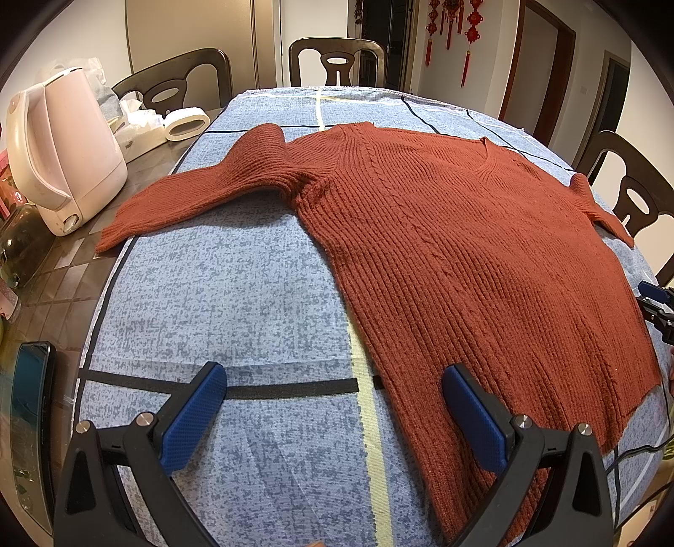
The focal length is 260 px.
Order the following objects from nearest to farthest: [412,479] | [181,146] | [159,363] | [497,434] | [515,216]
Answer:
[497,434] → [412,479] → [159,363] → [515,216] → [181,146]

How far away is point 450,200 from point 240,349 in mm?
186

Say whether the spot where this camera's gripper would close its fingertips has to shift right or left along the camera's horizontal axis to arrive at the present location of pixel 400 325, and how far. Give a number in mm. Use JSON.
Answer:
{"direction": "right", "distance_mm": 32}

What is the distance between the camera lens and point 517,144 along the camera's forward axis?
344mm

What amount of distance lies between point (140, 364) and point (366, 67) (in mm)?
4299

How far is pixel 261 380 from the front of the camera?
0.107m

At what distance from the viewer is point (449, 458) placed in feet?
0.270

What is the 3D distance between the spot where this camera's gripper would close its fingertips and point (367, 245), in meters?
0.066

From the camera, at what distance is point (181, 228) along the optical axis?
0.537 feet

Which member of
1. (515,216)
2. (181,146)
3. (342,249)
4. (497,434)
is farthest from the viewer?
(181,146)

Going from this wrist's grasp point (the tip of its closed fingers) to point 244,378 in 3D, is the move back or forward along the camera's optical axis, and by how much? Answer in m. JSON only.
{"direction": "back", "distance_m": 0.024}

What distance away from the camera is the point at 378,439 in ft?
0.308

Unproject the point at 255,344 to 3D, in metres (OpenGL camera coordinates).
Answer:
(-0.037, -0.026, -0.117)

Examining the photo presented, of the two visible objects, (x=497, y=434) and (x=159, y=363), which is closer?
(x=497, y=434)

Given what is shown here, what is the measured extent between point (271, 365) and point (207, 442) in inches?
1.86

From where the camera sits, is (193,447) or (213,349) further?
(213,349)

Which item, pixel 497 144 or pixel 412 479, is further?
pixel 497 144

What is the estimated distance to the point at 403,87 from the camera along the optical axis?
2.546m

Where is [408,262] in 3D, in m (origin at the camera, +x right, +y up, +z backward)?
(0.042, 0.015, -0.141)

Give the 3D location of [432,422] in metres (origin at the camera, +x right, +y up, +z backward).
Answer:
(0.041, -0.055, -0.092)

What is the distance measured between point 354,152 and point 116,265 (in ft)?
0.759

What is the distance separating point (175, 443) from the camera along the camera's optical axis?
2.39 inches

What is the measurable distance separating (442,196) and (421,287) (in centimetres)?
10.5

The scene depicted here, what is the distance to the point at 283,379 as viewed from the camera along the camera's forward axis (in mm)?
108

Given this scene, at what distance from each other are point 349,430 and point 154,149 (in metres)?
0.478

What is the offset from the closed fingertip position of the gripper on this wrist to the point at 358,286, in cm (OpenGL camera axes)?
(1.3, 3.6, -0.2)

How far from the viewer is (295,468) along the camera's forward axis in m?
0.085
